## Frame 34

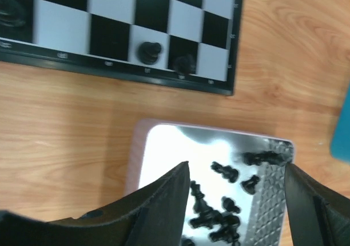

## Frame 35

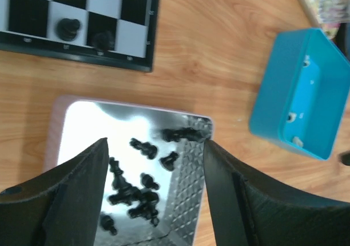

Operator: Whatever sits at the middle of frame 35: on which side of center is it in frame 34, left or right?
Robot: Right.
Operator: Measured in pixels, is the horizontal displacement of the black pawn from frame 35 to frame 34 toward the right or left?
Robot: Right.
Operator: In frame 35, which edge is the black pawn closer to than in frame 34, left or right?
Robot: Left.
